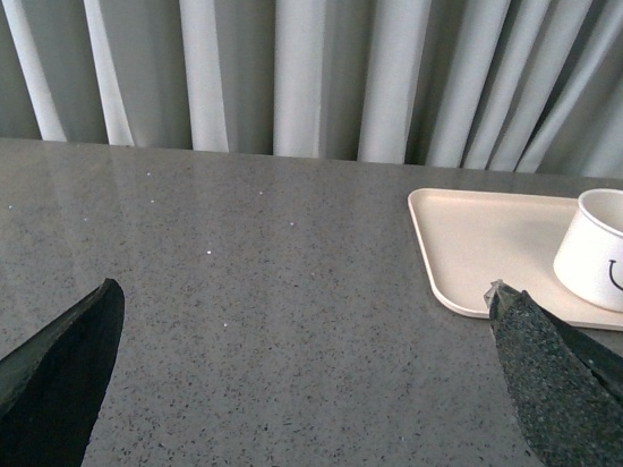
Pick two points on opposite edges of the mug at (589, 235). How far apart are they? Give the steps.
Real size ~ 10.6 cm
Edges: (589, 190), (589, 302)
Apparent size = 302 - 190 = 112 px
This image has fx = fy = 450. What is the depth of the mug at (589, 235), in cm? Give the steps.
Depth = focal length * real size / apparent size = 450 * 10.6 / 112 = 42.6 cm
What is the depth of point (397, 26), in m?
0.573
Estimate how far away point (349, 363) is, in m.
0.369
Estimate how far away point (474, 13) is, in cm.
55.6
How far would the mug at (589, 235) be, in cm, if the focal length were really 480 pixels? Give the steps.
Depth = focal length * real size / apparent size = 480 * 10.6 / 112 = 45.4 cm
